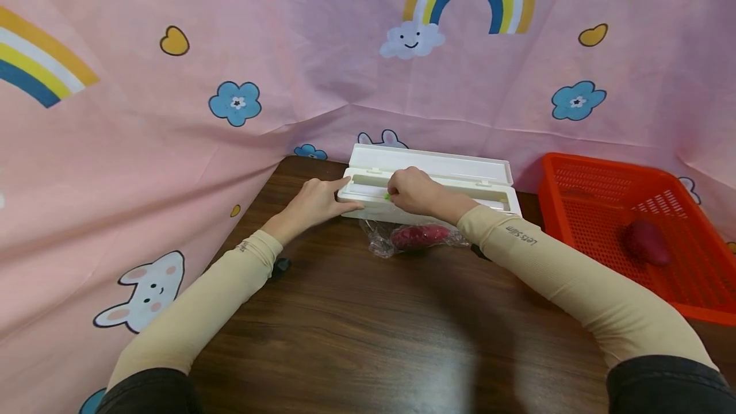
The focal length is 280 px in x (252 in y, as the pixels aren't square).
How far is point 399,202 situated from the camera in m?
0.43

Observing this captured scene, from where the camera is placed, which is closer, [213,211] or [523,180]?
[213,211]

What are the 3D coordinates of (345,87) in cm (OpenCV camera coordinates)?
(-6.2, -25.1, 52.4)

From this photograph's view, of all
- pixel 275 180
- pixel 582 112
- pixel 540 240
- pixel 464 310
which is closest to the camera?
pixel 540 240

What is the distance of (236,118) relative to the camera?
449mm

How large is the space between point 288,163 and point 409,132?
1.012 feet

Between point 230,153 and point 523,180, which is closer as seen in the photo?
point 230,153

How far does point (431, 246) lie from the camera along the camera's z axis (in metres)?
0.53

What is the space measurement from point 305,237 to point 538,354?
445mm

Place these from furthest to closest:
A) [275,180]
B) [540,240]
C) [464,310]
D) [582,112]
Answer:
[275,180] → [582,112] → [464,310] → [540,240]

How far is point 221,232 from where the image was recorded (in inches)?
20.21

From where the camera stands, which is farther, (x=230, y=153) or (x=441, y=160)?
(x=441, y=160)

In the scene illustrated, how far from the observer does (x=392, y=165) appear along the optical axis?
57.4 centimetres

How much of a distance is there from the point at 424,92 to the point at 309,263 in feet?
1.35

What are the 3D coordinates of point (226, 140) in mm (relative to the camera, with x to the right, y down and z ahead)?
(-251, -120, 454)

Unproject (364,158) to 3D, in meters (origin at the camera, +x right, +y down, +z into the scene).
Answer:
(-0.029, -0.111, 0.576)

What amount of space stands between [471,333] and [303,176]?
0.49 m

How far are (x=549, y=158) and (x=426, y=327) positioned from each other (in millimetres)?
444

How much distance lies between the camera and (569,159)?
1.938 feet

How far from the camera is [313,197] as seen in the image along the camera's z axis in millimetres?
457

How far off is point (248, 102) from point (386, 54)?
0.25 m

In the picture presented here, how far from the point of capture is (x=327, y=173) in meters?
0.66

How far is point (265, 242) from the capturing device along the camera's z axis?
1.323ft
